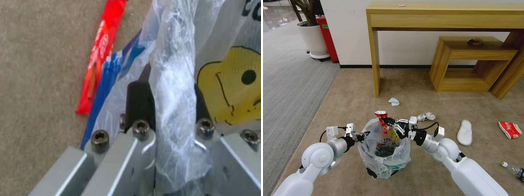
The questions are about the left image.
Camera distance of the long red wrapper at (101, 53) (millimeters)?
418
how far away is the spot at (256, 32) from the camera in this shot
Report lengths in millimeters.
180
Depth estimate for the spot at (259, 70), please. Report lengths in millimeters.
201
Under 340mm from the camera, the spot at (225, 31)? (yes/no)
Yes.
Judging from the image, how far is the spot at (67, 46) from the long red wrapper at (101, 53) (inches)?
2.8
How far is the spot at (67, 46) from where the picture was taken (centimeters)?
41.7
